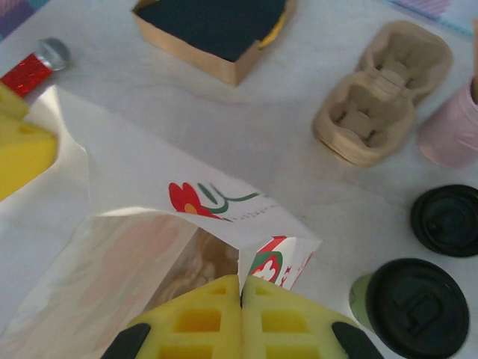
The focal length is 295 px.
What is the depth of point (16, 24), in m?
0.603
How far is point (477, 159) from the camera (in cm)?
39.2
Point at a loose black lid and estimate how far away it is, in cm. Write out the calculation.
Pixel: (448, 219)
Opposite edges: (444, 185), (444, 254)
Apparent span = 254 - 185 = 69 px
Physical span ≈ 8.5 cm
Depth = focal length × physical span / apparent span = 295 × 8.5 / 69 = 36.3 cm
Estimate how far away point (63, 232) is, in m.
0.407
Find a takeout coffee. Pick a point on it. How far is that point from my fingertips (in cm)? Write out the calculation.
Where the fingertips would meet: pixel (240, 291), depth ≈ 9.3 cm
Takeout coffee: pixel (414, 307), depth ≈ 25.6 cm
Forward = object depth - fingertip depth = 25.6 - 9.3 = 16.3 cm
Right of the fingertips ≈ 15.7 cm
Down from the fingertips ≈ 7.6 cm
Straight-line distance = √(forward² + right² + down²) = √(16.3² + 15.7² + 7.6²) = 23.9 cm
